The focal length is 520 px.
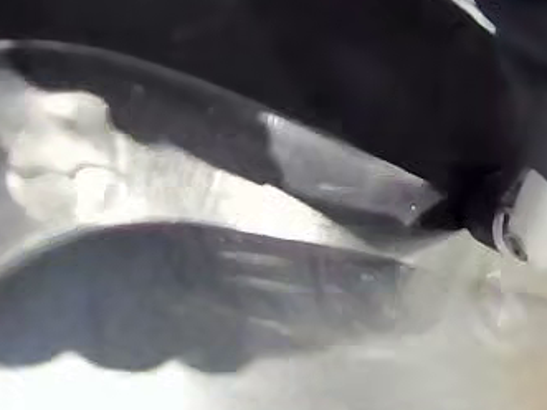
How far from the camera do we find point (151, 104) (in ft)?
0.496

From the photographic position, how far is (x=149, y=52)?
0.479 feet

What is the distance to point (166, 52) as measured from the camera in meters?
0.146

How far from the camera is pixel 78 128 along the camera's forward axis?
0.145 metres

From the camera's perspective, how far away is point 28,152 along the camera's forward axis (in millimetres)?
138

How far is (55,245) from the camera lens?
12.7cm

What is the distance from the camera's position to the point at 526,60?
0.076m
